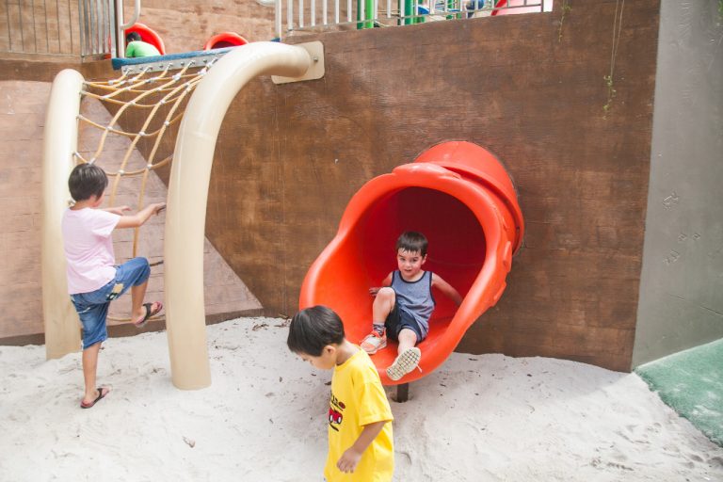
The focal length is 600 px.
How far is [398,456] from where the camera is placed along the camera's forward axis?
2.96 m

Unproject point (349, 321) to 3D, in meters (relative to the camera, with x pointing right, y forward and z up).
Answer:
(-0.07, 3.51, -0.47)

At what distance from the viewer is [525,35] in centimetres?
363

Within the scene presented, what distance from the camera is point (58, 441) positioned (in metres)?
2.98

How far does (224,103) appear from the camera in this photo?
3.55 meters

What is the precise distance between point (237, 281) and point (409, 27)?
2375 mm

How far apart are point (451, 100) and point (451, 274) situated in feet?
3.75

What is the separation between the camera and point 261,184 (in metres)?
4.69

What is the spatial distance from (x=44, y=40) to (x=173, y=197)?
4.30 m

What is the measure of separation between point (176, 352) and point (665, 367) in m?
2.85

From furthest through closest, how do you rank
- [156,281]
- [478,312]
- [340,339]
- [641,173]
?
[156,281], [641,173], [478,312], [340,339]

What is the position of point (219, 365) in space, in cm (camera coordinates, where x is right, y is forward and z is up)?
(-90, 384, -79)

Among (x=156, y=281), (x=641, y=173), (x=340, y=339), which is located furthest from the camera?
(x=156, y=281)

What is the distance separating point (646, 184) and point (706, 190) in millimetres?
620

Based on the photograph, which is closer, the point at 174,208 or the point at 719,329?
the point at 174,208

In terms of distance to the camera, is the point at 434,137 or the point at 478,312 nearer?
the point at 478,312

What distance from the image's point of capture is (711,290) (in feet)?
13.0

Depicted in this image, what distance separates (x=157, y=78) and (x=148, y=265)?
1797 mm

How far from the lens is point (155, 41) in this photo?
23.8 ft

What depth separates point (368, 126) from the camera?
4.18m

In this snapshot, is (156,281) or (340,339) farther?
(156,281)

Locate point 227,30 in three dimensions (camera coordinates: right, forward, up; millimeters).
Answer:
(-1838, 8266, 2884)

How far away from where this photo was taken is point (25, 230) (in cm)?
459
